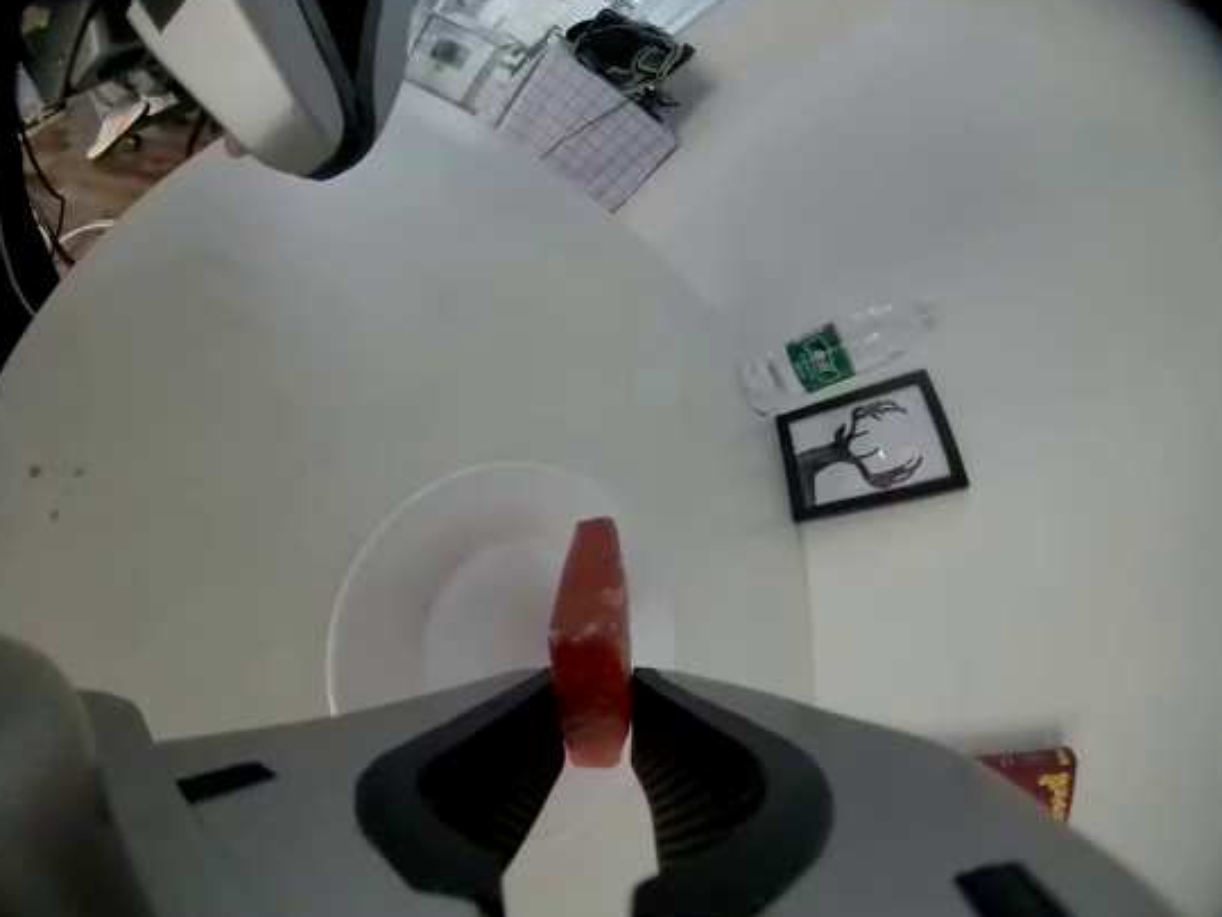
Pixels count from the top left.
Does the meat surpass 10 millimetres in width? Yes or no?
yes
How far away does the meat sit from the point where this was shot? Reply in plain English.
As far as I can tell, the meat is 94 millimetres from the camera.
